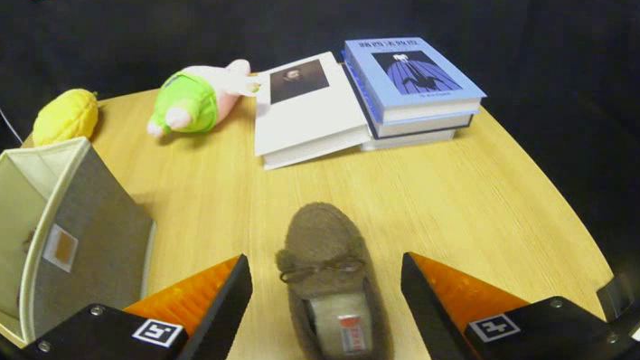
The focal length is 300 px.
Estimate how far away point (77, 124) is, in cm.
42.7
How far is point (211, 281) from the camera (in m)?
0.110
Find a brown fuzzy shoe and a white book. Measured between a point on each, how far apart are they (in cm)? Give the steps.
Brown fuzzy shoe: pixel (323, 259), depth ≈ 23.3 cm
White book: pixel (311, 125), depth ≈ 41.6 cm
Gap across the image ≈ 14.0 cm
Depth gap = 41.6 - 23.3 = 18.3 cm
Total distance = sqrt(gap across the image^2 + depth gap^2) = sqrt(14.0^2 + 18.3^2) = 23.0 cm
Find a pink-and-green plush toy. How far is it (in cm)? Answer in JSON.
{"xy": [198, 96], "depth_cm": 41.5}
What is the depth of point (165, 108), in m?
0.403
